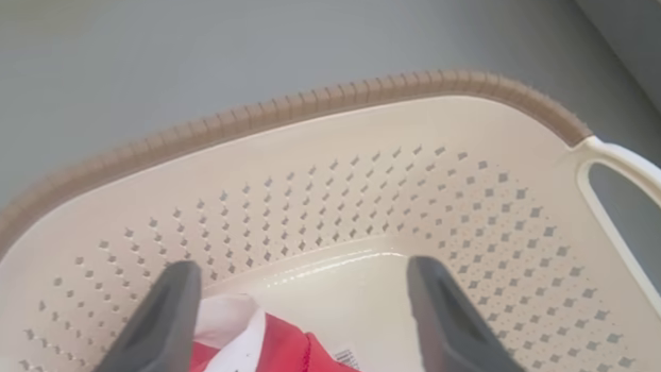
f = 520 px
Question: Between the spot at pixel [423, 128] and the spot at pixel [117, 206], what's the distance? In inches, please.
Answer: ~6.5 inches

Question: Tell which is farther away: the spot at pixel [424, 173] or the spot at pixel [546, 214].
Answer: Farther: the spot at pixel [424, 173]

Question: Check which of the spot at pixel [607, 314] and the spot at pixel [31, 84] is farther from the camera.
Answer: The spot at pixel [31, 84] is deeper.

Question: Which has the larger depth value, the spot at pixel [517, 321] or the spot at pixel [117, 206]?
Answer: The spot at pixel [517, 321].

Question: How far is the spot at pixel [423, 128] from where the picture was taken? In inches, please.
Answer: Maybe 11.5 inches.

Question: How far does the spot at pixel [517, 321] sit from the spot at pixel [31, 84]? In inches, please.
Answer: That's roughly 16.0 inches.

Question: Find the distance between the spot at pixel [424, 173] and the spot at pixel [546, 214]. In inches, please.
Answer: 2.9 inches

